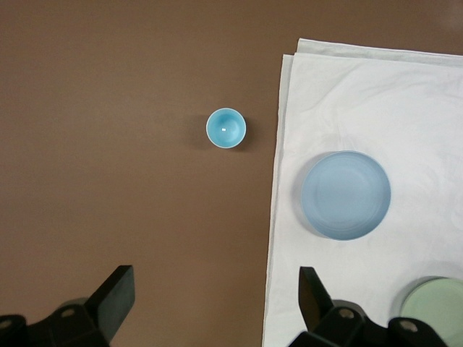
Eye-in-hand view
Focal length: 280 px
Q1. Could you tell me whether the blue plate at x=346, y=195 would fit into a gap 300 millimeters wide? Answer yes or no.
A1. Yes

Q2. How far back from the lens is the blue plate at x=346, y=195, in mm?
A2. 624 millimeters.

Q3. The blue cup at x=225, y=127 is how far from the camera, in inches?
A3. The camera is 23.9 inches from the blue cup at x=225, y=127.

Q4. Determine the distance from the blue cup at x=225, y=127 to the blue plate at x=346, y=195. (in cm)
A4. It's about 30.9 centimeters.

